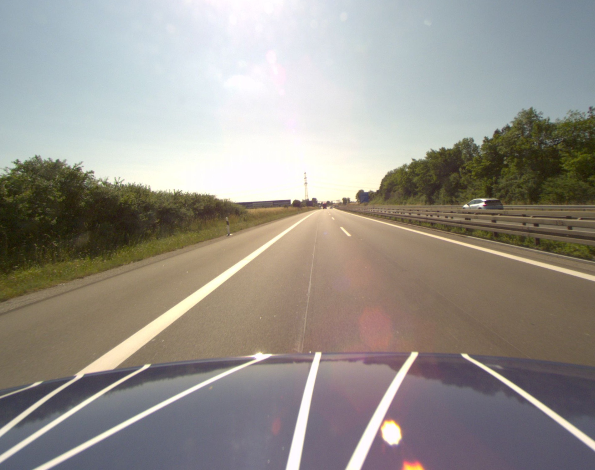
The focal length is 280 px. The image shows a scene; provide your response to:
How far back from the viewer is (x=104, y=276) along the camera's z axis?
869 centimetres

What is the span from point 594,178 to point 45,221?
121 ft

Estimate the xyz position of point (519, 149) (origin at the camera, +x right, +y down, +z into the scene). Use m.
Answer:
(26.16, -10.06, 30.76)

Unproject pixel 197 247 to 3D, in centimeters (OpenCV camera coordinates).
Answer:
(-454, 52, 1367)

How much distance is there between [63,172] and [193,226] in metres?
9.12

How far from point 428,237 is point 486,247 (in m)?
3.18

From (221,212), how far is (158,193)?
9663 millimetres

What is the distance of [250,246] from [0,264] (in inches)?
294

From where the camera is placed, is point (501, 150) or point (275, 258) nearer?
point (275, 258)

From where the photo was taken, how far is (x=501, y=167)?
38.7 metres

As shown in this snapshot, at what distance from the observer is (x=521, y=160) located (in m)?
31.0

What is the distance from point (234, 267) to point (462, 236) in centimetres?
971

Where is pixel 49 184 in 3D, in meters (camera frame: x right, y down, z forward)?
(-8.46, -1.77, 10.40)

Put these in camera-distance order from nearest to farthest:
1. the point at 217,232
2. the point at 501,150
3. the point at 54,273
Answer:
the point at 54,273, the point at 217,232, the point at 501,150

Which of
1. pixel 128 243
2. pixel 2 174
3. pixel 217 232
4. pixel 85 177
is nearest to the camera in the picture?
pixel 2 174

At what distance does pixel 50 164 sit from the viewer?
36.9 feet

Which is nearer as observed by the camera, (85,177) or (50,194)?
(50,194)

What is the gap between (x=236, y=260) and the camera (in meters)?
9.51

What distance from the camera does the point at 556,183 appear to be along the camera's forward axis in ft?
88.9

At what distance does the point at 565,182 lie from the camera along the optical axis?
1029 inches

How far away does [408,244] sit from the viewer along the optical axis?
10.8m

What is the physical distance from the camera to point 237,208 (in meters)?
33.0

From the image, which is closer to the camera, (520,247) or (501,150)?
(520,247)
